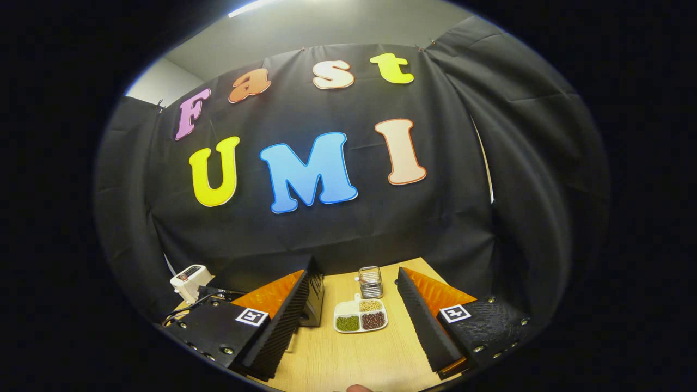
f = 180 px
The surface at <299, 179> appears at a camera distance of 0.613m.
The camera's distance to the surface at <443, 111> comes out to 0.583m.
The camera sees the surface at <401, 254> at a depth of 0.705m.
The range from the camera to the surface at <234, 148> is 0.568m.
